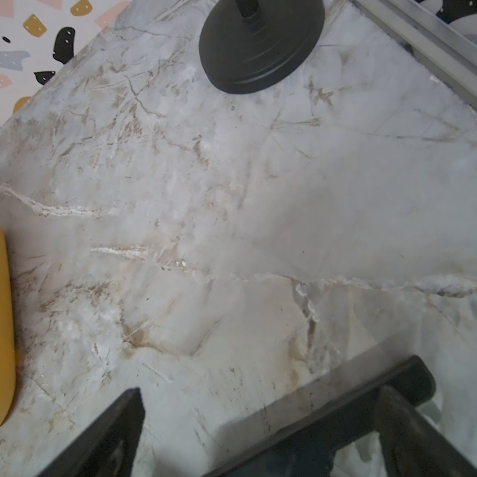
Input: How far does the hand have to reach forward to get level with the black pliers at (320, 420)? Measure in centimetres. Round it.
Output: Looks like 2 centimetres.
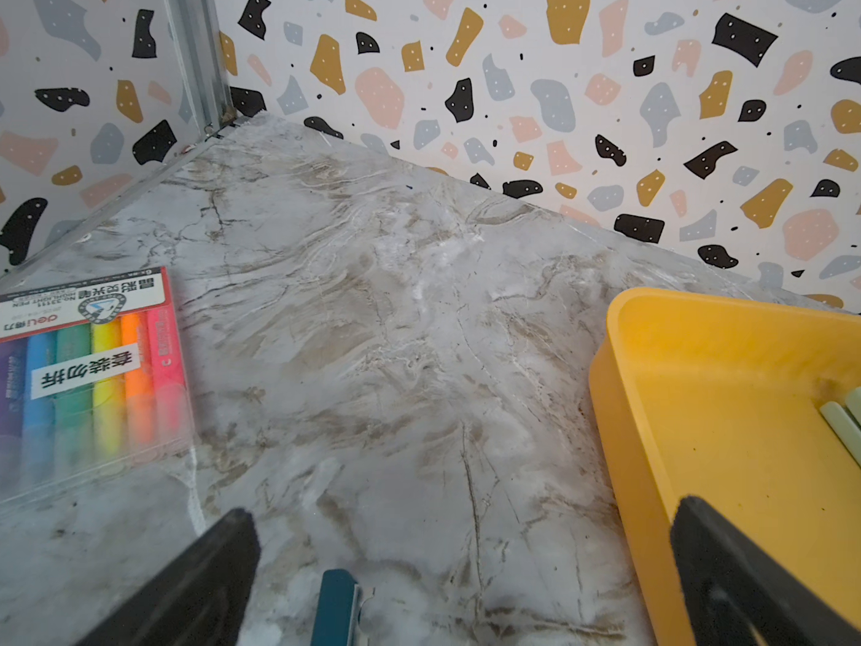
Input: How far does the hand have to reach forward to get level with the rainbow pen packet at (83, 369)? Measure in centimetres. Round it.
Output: Looks like 13 centimetres.
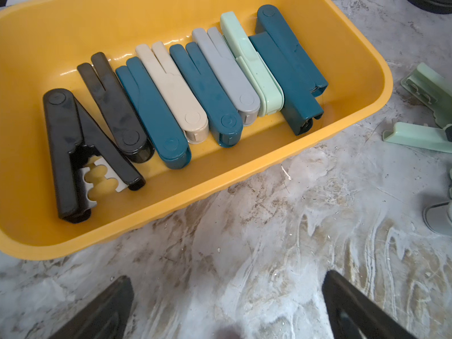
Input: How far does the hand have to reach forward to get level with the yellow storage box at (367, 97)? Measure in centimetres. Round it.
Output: Looks like 14 centimetres.
